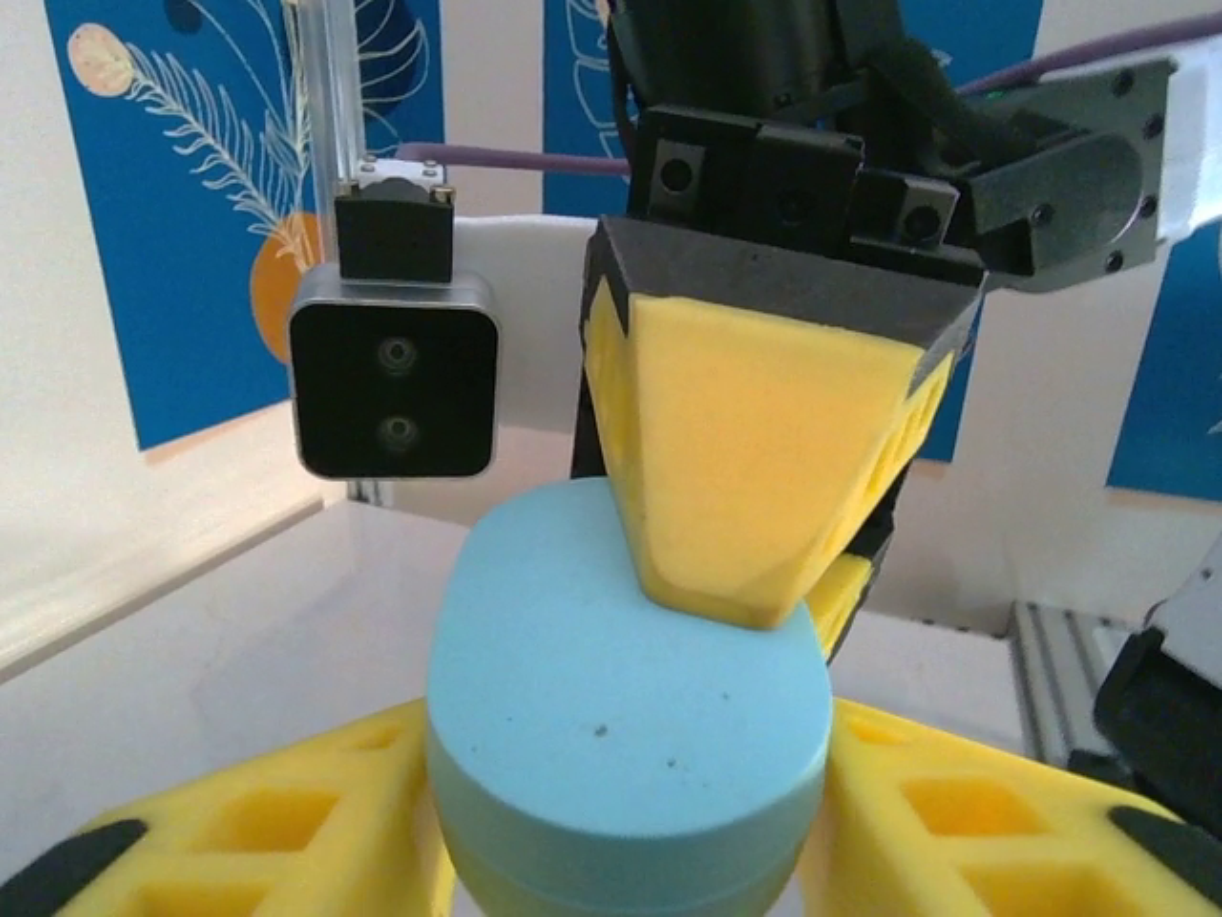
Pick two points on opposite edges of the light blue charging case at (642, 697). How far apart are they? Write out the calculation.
Real span ≈ 4.0 cm
Edges: (426, 697), (829, 697)
Span in pixels = 829 − 426 = 403 px
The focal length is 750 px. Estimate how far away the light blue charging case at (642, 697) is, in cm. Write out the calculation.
Distance from the camera = focal length × real span ÷ span in pixels = 750 × 4.0 ÷ 403 = 7.4 cm
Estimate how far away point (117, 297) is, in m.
0.614
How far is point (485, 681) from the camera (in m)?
0.073
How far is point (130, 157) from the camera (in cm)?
60.6
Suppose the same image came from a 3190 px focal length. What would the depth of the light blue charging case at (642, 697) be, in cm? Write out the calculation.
Distance from the camera = focal length × real span ÷ span in pixels = 3190 × 4.0 ÷ 403 = 31.7 cm
